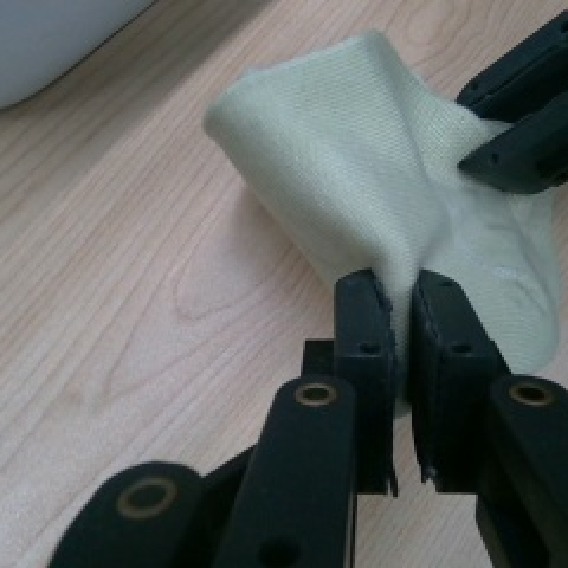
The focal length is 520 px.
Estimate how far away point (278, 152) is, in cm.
9.5
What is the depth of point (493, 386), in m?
0.07
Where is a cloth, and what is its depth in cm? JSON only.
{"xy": [346, 143], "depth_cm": 9.8}
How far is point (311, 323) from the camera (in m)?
0.15
